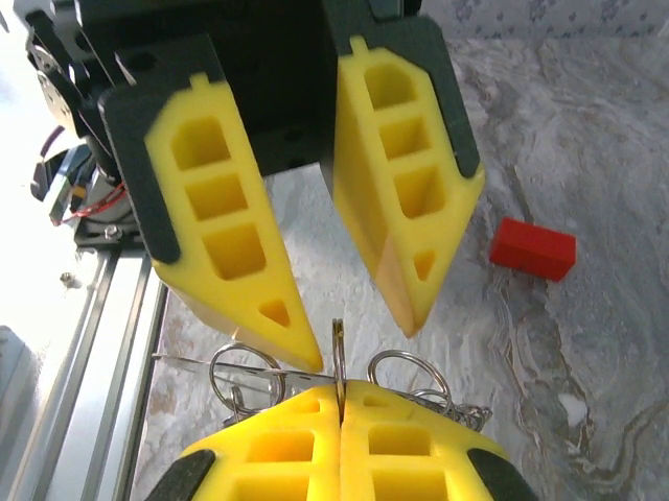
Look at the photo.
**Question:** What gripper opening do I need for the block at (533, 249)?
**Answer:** 39 millimetres, roughly.

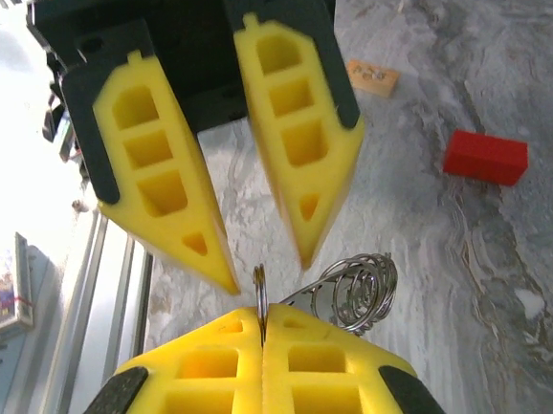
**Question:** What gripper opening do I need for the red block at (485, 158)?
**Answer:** 40 millimetres, roughly.

